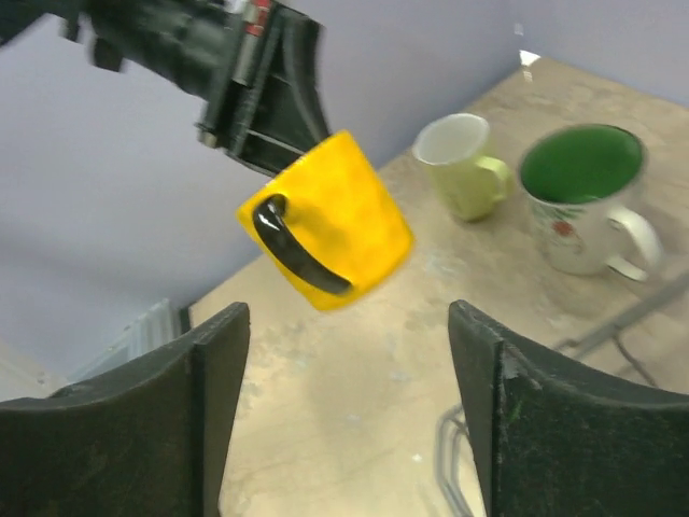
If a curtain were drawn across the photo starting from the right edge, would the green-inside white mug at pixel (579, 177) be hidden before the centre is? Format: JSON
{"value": "yes"}
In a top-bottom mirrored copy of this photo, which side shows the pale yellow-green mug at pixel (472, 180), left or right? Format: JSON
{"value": "right"}
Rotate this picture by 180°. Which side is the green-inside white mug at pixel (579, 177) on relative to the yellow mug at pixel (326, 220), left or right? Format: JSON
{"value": "left"}
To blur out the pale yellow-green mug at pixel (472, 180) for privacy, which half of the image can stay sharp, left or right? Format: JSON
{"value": "left"}
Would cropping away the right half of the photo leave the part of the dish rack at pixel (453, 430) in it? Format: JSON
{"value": "no"}
